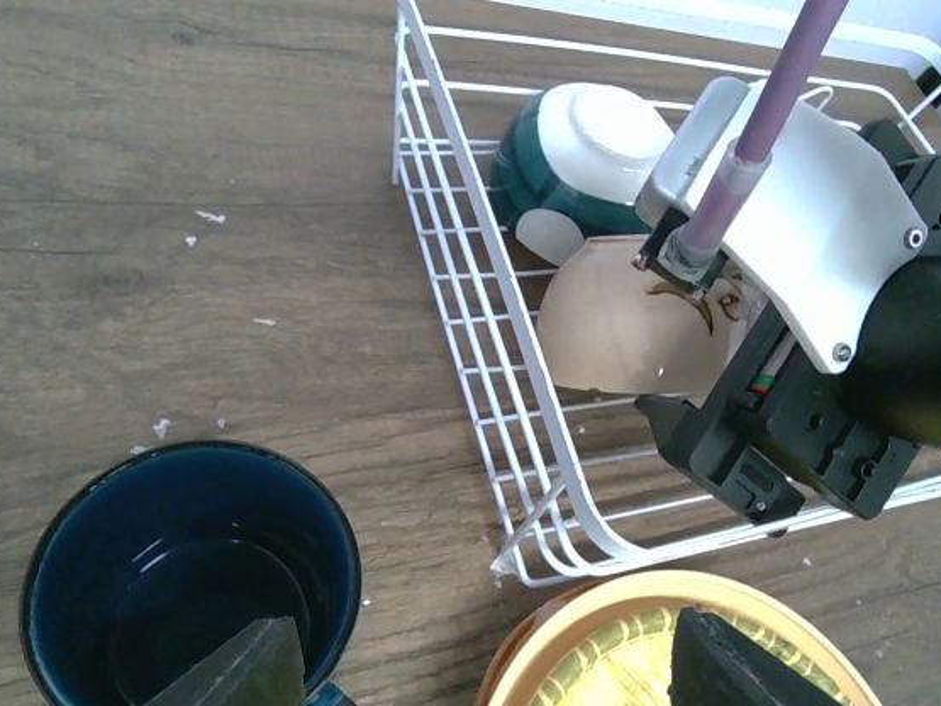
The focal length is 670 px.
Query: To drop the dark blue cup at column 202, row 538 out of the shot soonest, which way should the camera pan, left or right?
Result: right
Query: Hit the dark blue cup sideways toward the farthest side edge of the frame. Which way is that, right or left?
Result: right
